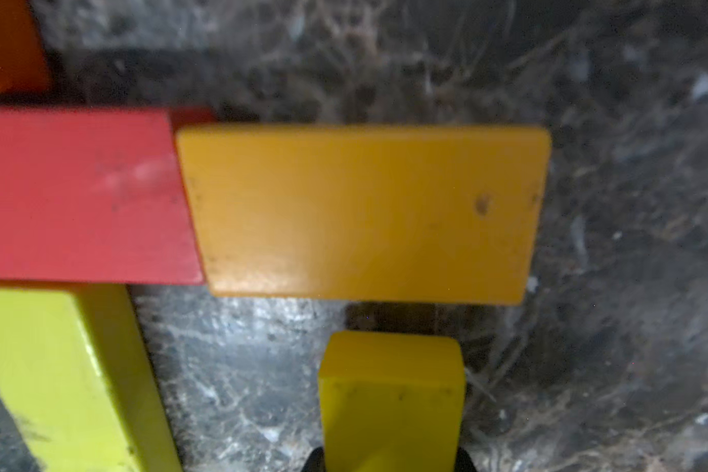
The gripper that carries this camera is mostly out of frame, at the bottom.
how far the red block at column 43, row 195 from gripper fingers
roughly 0.094 meters

